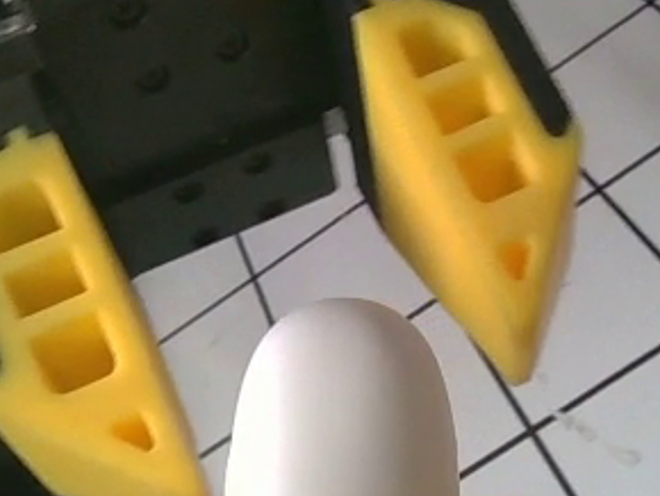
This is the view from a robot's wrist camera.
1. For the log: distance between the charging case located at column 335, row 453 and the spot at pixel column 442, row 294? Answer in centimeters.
7.5 centimeters
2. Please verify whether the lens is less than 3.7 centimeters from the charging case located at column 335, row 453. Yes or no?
No
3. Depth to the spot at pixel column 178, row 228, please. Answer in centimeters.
17.9 centimeters
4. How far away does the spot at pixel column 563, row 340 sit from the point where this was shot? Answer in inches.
17.6 inches
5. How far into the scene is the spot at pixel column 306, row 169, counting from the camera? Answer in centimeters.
18.3 centimeters
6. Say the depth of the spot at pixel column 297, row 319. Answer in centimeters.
8.7 centimeters
